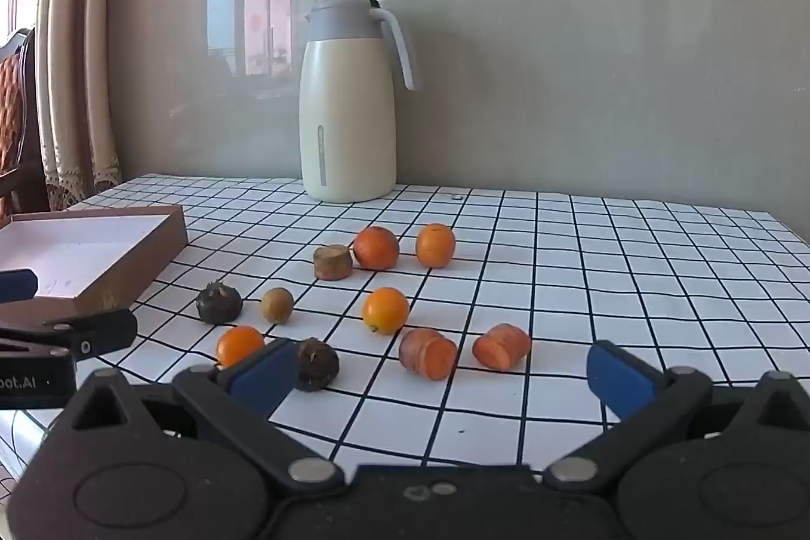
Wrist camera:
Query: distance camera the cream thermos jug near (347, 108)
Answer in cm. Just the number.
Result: 53.4
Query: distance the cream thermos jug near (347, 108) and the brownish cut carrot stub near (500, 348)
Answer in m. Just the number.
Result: 0.387
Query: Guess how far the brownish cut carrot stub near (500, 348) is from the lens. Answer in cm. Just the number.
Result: 26.5
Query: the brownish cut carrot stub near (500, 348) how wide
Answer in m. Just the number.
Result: 0.034
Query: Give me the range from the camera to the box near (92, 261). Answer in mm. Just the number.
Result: 392
